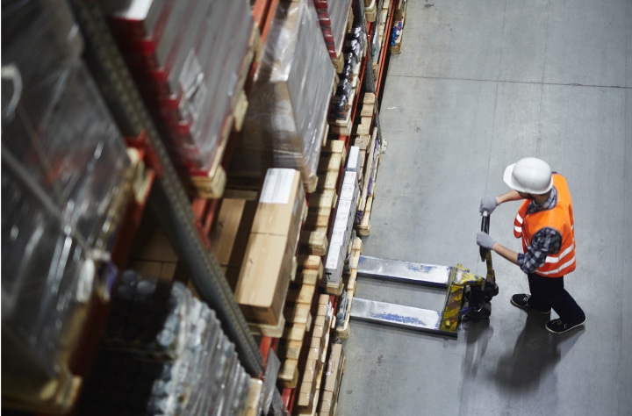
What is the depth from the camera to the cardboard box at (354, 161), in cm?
652.0
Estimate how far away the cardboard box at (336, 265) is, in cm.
571.1
